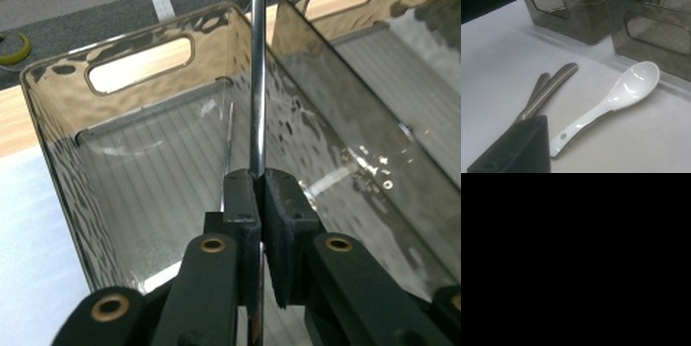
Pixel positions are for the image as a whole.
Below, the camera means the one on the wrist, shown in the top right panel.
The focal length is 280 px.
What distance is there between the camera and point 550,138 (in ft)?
0.864

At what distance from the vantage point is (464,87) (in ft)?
1.226

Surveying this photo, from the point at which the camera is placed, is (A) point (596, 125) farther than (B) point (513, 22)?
No

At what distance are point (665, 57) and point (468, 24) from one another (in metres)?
0.389

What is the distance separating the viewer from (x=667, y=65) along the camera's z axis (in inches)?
11.23

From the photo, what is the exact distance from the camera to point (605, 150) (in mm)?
233

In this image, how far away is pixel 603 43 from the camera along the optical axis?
1.238 feet

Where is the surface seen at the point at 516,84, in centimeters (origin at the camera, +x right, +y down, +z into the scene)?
(-7.0, -0.1, 34.9)

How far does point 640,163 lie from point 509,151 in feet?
0.525

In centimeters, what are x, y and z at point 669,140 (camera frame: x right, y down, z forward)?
(8.0, 4.6, 22.3)

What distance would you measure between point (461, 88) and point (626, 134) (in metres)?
0.230

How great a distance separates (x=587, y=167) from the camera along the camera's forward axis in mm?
224

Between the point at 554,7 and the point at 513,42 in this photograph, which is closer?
the point at 554,7

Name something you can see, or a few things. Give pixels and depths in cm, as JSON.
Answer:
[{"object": "spoon", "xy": [616, 96], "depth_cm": 27.3}]

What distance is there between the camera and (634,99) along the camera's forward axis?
0.262 meters

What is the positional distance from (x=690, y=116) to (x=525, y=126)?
190mm

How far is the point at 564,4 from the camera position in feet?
1.231
